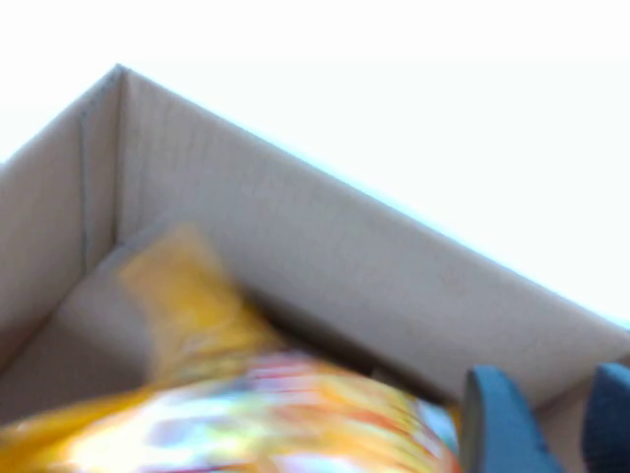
Input: Quick one: depth of the point at (476,384)? (in meters) A rough figure will do. Number only.
Output: 0.11
Input: How far from the point at (121,62) is the point at (476,384)? (in meters) A rough figure will do. Number only.
Output: 0.27
Input: In this picture, how far from the camera is the point at (211,113)? (in meters) A rough figure will do. Number only.
Output: 0.32
